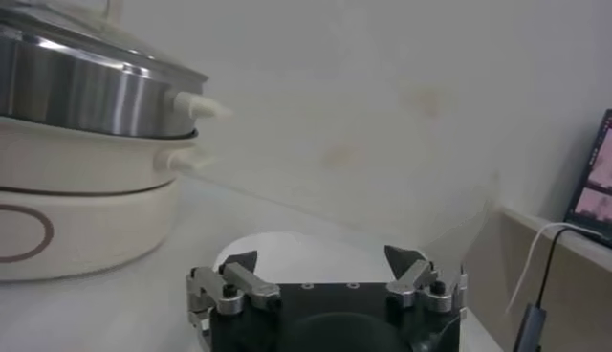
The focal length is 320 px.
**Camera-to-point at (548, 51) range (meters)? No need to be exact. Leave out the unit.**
0.63

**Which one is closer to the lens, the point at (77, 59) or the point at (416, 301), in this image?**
point at (416, 301)

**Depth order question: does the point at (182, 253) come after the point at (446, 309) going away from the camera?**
yep

